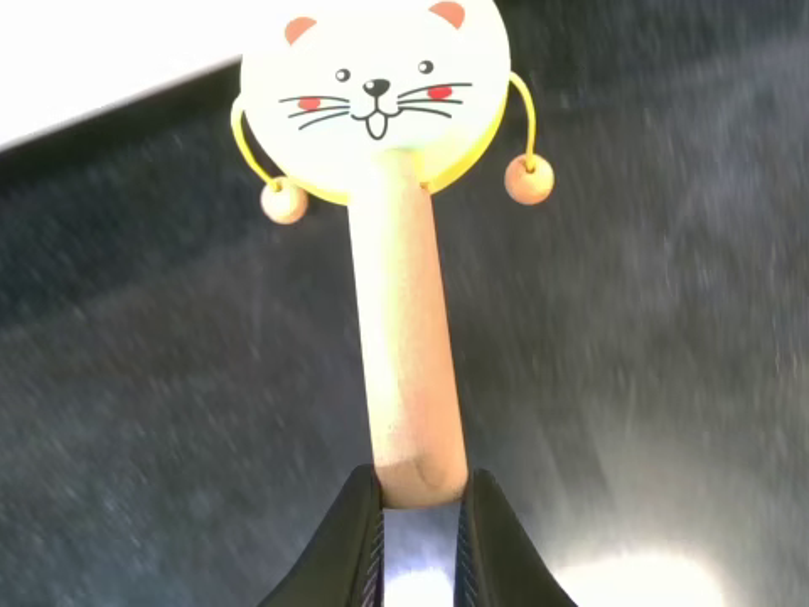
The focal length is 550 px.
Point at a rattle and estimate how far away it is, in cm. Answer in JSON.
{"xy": [378, 76], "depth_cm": 8.7}
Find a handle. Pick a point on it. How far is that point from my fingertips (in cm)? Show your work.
Where the fingertips would meet: at (423, 478), depth ≈ 9.9 cm
Handle: at (415, 422), depth ≈ 8.1 cm
Forward = object depth - fingertip depth = 8.1 - 9.9 = -1.8 cm
Right of the fingertips ≈ -0.1 cm
Down from the fingertips ≈ -1.4 cm
Total distance = √(forward² + right² + down²) = √((-1.8)² + (-0.1)² + (-1.4)²) = 2.3 cm
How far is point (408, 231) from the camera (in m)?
0.084
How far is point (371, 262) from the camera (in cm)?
8.5
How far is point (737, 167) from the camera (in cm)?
26.0
